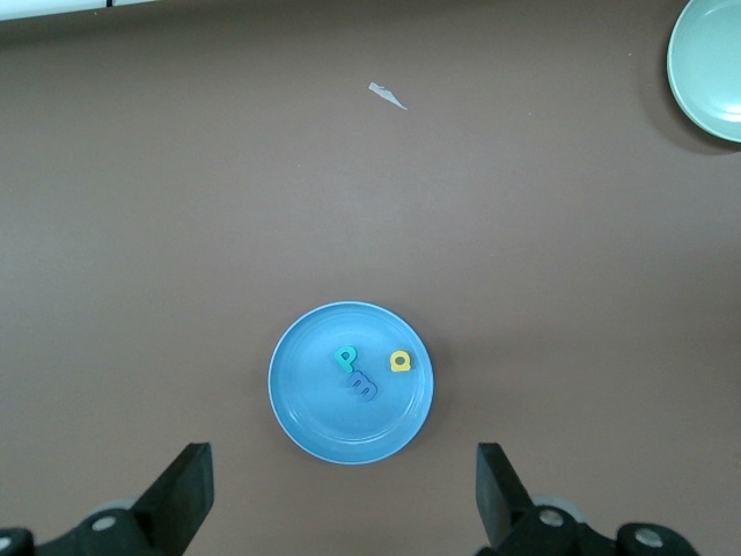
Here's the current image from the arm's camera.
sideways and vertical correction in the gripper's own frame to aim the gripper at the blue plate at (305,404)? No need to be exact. left by 8 cm / down by 12 cm
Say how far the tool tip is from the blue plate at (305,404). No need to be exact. 41 cm
